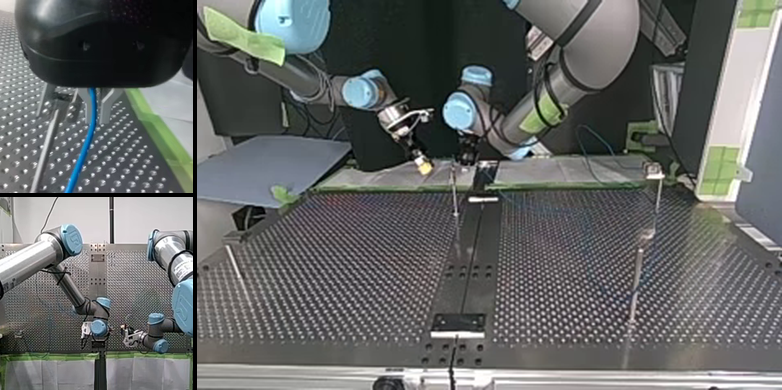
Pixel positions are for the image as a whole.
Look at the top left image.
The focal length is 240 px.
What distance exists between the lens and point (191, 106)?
58.4 centimetres

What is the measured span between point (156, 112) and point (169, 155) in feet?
0.405

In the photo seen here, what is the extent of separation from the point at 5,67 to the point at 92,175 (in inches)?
10.54

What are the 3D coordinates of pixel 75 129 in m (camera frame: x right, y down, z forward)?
(-0.031, 0.048, 0.356)

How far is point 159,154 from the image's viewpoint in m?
0.371

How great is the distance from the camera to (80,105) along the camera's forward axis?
19.1 centimetres

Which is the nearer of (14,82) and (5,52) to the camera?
(14,82)

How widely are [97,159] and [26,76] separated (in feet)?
0.704

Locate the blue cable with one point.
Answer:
(84, 149)

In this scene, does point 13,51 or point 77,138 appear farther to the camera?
point 13,51

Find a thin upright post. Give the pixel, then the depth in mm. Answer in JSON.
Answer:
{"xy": [45, 154], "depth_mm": 210}

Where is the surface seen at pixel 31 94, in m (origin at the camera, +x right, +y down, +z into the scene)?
(-0.106, -0.003, 0.396)

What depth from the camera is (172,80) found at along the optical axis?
0.717m

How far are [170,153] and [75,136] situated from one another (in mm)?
150

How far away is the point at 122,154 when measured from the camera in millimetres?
342

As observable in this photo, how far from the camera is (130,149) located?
36.0cm

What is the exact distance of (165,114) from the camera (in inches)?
19.33

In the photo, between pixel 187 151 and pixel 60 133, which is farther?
pixel 187 151

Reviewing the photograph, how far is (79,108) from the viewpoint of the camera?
0.191m
